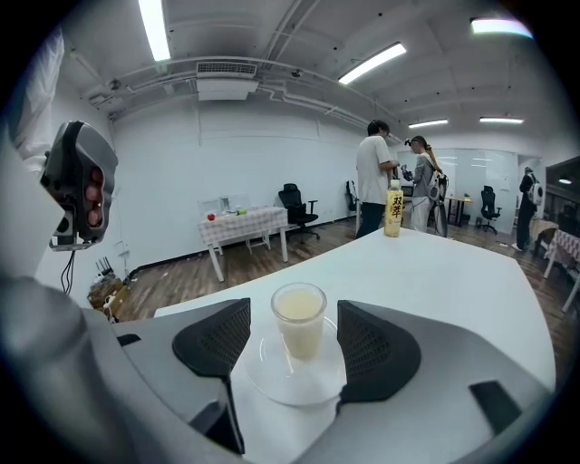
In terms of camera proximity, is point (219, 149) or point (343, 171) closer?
point (219, 149)

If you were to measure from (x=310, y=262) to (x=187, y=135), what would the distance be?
2780mm

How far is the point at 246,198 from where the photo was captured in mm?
1816

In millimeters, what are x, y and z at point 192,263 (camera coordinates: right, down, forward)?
(-1634, 486, 1928)

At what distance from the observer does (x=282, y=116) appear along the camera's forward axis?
2.246 metres

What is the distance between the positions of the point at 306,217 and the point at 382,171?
1.565 metres

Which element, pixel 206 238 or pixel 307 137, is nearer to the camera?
pixel 206 238

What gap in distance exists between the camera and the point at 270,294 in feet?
0.811

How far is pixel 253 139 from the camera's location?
2154 millimetres

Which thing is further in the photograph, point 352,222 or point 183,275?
point 352,222

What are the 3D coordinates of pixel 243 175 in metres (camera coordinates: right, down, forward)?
(-0.875, -1.047, 2.263)

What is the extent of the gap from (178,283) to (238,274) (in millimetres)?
851

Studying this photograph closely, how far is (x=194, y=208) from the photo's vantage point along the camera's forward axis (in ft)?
6.599

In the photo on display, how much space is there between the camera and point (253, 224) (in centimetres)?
150.5

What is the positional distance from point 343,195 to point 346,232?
1207 mm

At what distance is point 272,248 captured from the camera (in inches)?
92.39

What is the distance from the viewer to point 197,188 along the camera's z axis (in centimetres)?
195.9
